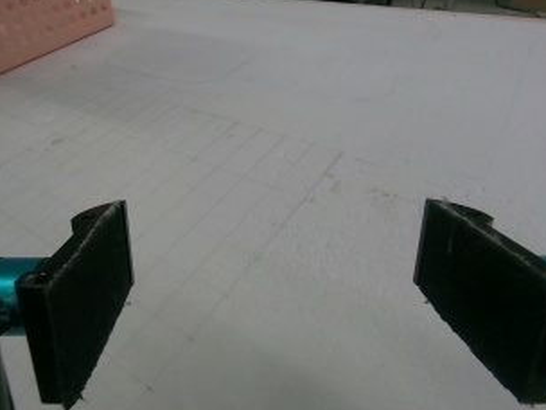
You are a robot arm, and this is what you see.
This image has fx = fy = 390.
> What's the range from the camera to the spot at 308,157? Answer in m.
0.238 meters
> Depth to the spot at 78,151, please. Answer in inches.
10.0 inches
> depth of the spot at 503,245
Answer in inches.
3.0 inches
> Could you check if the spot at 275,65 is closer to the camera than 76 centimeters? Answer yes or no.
Yes
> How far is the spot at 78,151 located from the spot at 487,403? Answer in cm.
25.7 centimeters
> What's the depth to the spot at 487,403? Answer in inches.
5.3 inches
